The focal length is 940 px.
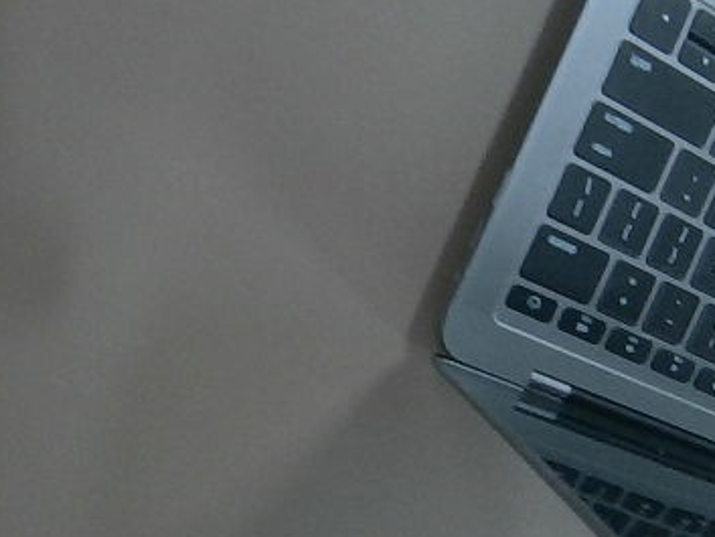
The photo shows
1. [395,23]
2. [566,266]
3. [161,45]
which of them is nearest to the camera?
[161,45]

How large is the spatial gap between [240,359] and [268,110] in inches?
2.50

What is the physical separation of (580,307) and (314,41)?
10.8cm

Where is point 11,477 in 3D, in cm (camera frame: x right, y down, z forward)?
(-8.3, 5.0, 22.3)

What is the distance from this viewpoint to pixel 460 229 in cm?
25.8

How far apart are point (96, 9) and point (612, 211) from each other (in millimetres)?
151

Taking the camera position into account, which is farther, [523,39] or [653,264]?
[653,264]

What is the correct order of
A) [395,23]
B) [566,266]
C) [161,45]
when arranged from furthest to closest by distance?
[566,266] → [395,23] → [161,45]

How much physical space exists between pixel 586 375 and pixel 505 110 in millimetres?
82

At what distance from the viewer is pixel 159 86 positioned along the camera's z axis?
8.63 inches

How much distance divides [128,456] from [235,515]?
3.5cm

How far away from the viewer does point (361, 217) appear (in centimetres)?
24.6

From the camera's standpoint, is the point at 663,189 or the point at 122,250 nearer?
the point at 122,250

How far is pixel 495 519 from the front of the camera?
0.933 feet

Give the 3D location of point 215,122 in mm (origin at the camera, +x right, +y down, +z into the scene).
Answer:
(-34, -35, 226)

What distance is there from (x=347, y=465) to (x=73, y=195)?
0.10 meters

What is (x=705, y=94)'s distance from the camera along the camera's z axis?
0.28 m

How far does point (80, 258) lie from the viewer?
0.720ft

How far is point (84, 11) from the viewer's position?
8.24 inches

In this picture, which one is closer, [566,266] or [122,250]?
[122,250]

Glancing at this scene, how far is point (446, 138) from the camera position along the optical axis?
25.1 centimetres

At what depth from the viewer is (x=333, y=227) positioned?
0.800 feet

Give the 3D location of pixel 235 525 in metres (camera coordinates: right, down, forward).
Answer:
(-0.032, 0.068, 0.250)
